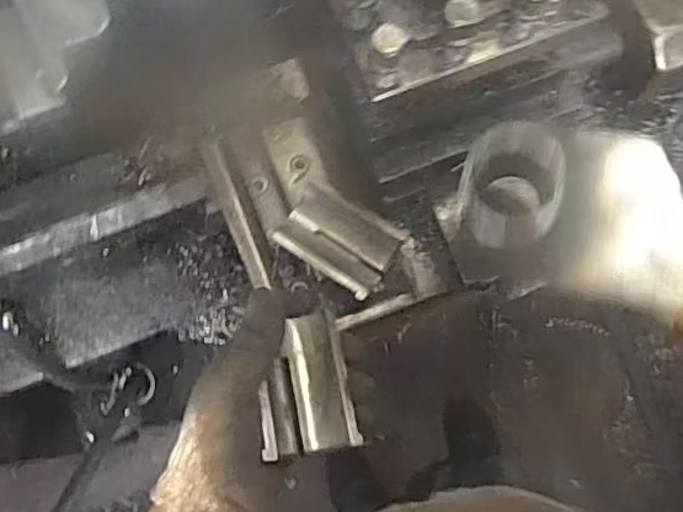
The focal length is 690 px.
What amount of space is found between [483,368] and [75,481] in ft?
3.100

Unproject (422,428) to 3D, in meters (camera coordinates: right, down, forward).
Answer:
(0.165, 0.352, 1.410)

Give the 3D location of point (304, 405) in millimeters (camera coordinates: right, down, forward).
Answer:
(-24, 96, 446)

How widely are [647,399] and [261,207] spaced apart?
3.200 feet

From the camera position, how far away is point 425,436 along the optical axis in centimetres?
140.9

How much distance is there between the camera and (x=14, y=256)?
23.08 inches

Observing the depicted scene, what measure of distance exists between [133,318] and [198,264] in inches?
3.16

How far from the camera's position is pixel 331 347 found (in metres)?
0.454

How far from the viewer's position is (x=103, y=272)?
657 mm

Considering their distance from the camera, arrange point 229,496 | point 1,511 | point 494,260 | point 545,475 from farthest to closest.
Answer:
point 545,475, point 1,511, point 494,260, point 229,496

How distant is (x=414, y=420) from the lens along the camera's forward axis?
55.69 inches

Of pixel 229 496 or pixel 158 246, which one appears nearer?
pixel 229 496

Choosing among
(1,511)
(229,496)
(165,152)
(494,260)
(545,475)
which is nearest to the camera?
(229,496)

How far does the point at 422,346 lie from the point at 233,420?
3.524 feet

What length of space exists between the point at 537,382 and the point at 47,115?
115.2 centimetres

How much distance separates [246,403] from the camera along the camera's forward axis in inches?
15.54

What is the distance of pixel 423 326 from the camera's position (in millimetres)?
1440

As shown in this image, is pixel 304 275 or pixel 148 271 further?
pixel 148 271

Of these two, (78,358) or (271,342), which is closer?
(271,342)

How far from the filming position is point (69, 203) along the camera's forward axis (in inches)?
23.91

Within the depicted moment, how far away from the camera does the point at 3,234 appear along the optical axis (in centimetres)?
60.4

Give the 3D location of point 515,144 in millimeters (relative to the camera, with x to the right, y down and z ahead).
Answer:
(87, -56, 347)

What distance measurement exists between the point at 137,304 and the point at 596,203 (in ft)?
1.450
